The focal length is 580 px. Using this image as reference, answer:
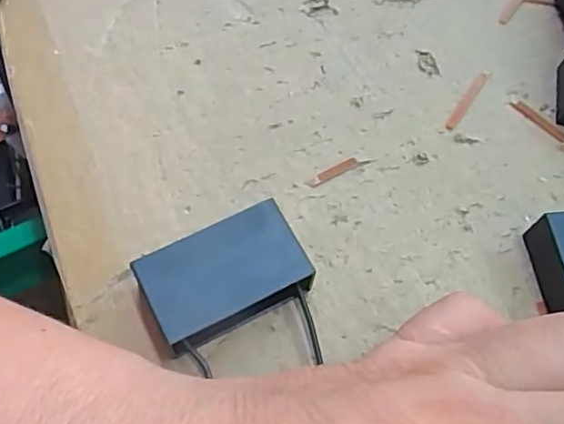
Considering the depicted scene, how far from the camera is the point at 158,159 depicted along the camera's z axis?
20.6cm

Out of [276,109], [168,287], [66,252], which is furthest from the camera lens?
[276,109]

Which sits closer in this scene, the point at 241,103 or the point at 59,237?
the point at 59,237

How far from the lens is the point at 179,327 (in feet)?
0.53

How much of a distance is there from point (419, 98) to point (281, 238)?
0.293 ft

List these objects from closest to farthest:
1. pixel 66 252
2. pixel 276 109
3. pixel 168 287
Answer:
pixel 168 287, pixel 66 252, pixel 276 109

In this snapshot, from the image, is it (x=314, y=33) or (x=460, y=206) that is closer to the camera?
(x=460, y=206)

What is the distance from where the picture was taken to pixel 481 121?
21.9 cm

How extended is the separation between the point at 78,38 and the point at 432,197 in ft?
0.50

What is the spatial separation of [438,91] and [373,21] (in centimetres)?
4.3

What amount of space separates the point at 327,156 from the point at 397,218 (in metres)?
0.03

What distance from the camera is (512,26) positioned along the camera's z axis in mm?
244

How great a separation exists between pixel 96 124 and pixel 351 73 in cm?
10.0

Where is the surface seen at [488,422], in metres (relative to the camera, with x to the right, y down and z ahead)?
(0.035, 0.036, 0.100)

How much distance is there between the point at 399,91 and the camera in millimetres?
225

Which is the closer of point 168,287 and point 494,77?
point 168,287

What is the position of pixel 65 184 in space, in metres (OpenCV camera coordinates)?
(-0.075, -0.010, 0.199)

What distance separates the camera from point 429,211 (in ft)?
0.66

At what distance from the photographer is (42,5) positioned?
23.8cm

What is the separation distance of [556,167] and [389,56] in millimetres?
76

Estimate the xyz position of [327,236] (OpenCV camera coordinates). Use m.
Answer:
(0.015, 0.008, 0.196)

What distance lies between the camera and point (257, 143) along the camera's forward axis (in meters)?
0.21

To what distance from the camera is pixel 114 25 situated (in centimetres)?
23.4
